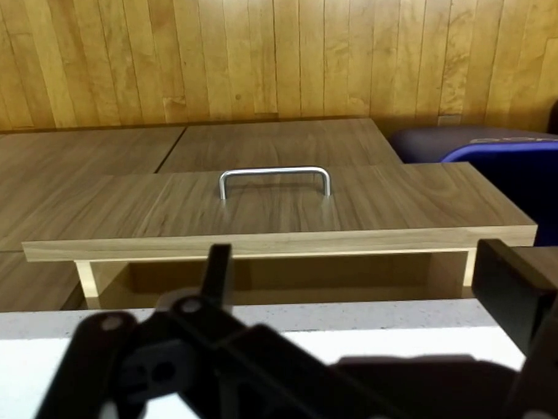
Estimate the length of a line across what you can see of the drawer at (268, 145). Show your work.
True span ≈ 43.1 cm
Endpoints: (173, 149), (386, 141)
Apparent span = √((386 − 173)² + (149 − 141)²) = 213 px
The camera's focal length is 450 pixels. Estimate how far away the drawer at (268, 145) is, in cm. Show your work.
Distance from the camera = focal length × true span / apparent span = 450 × 43.1 / 213 = 91.1 cm
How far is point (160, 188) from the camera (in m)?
0.48
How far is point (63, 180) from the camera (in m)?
0.79
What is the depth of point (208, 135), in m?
0.99
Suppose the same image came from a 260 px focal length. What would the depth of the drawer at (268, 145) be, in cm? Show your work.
Distance from the camera = focal length × true span / apparent span = 260 × 43.1 / 213 = 52.6 cm
